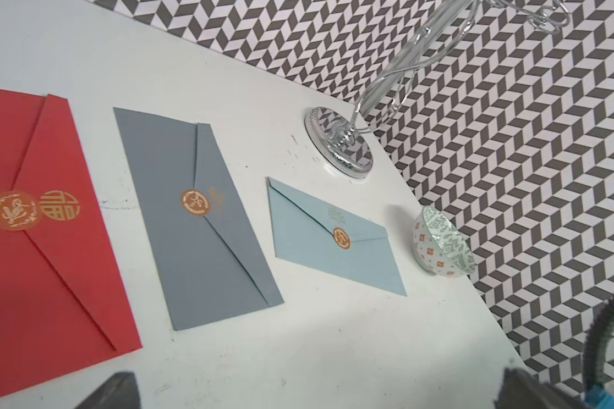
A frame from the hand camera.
Question: Hit the red envelope from its left side, as seen in the image: would it move toward the picture's middle?
Answer: yes

Question: If the gripper closed right now aiming at the red envelope, on which side of the red envelope, from the camera's view, would the gripper close, right or left?
Answer: right

Question: If a level laser beam moves downward across the image from its top, which of the red envelope or the round orange seal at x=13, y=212 does it cross first?
Answer: the round orange seal

Question: A graduated filter darkens the photo progressively toward its top edge. Which of the round orange seal or the red envelope gets darkened more?
Answer: the round orange seal

Question: To keep the round orange seal in view, which half of the photo should you cover, the right or left?
Answer: right

